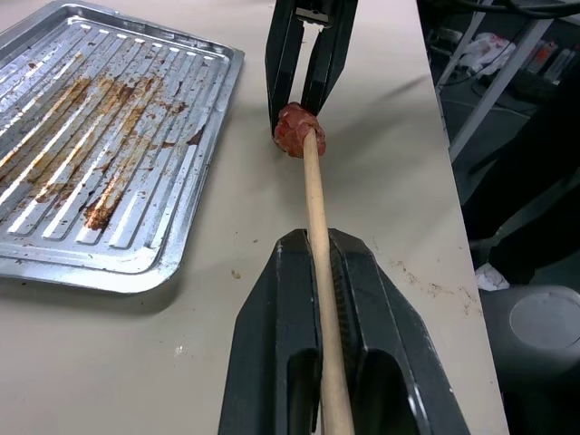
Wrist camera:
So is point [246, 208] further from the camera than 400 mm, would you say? no
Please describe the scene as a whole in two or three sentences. The scene shows a pale tabletop viewed from above, with a ridged, stained metal tray at the left. Two black grippers are at work over the table, one holding a wooden stick and the other a reddish-brown item at the end of that stick. To the right, beyond the edge of the table, there is a darker area with various objects on the floor.
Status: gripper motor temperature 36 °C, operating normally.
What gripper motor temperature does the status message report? 36 °C
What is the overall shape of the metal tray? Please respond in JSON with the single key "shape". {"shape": "rectangular with rounded corners"}
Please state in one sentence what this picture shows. A black gripper holds a wooden stick whose far end meets a reddish-brown piece held by another black gripper, above a pale table with a metal tray on it.
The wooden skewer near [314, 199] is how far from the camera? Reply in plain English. The camera depth at the wooden skewer near [314, 199] is 124 mm.
